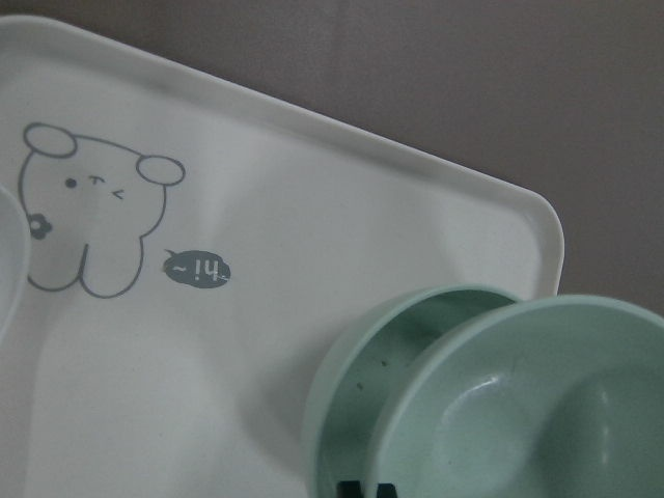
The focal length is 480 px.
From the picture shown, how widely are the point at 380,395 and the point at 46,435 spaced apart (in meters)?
0.144

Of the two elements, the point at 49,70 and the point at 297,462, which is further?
the point at 297,462

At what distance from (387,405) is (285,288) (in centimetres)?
8.2

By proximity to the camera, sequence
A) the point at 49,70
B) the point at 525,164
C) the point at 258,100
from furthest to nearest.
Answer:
the point at 525,164 > the point at 258,100 > the point at 49,70

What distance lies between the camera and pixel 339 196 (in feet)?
0.777

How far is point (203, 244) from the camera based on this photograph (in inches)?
8.32

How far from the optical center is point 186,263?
20.9cm

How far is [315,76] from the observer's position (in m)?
0.230

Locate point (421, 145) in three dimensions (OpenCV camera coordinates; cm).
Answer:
(4.7, -5.6, 25.7)

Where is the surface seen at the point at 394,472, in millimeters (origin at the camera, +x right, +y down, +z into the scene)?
(24, 84, 184)

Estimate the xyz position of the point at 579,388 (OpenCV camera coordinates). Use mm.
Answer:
(103, 57, 201)

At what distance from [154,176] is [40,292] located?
0.205 ft

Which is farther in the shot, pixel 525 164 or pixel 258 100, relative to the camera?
pixel 525 164

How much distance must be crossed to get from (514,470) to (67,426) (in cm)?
18.6

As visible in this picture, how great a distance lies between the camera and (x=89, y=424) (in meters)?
0.196

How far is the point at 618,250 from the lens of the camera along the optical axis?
1.069 feet

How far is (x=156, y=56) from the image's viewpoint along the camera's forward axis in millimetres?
193

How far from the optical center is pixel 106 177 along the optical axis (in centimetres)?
19.4

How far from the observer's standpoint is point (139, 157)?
0.653ft

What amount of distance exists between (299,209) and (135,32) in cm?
10.0

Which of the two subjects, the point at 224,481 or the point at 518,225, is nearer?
the point at 224,481

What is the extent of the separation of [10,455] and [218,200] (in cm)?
12.9

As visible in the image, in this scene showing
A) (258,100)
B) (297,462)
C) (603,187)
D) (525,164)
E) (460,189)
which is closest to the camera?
(258,100)
